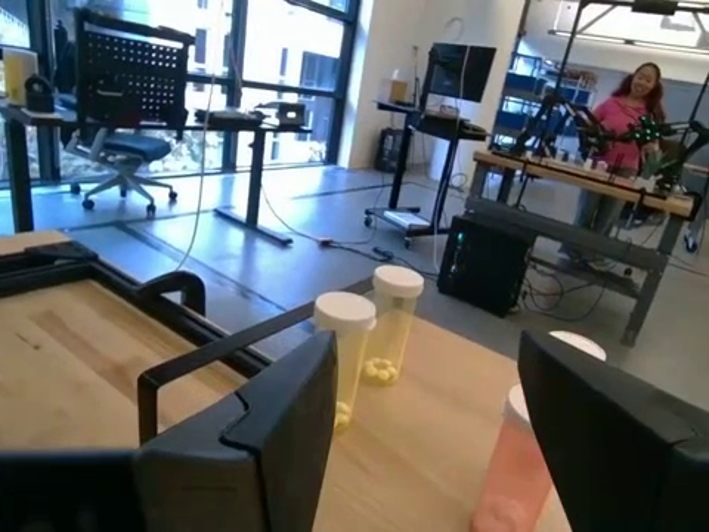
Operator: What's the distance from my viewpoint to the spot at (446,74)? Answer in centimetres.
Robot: 316.3 cm
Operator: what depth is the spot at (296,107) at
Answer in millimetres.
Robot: 2947 mm
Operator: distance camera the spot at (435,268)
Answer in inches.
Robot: 124.4 in
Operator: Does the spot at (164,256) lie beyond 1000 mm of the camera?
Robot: Yes
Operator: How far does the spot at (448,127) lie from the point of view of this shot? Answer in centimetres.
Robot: 319.6 cm
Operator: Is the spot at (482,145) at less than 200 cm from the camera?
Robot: No
